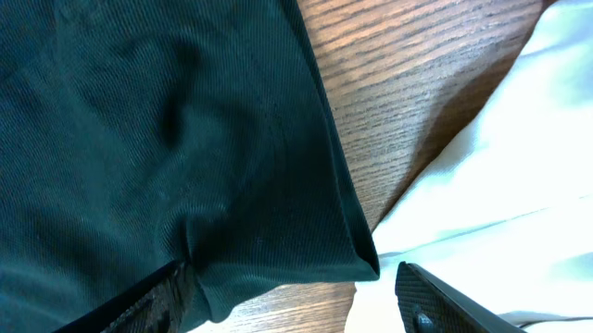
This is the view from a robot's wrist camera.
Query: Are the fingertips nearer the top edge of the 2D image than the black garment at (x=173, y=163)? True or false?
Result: False.
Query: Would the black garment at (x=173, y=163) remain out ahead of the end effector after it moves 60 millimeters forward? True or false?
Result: False.
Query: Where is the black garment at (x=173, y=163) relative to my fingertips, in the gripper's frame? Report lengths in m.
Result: left 0.047, up 0.023, forward 0.034
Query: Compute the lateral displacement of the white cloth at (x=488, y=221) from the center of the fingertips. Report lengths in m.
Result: right 0.080
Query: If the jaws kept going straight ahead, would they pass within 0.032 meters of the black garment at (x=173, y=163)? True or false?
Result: False.
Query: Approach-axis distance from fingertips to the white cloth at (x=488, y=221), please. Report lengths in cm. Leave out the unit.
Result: 3.1
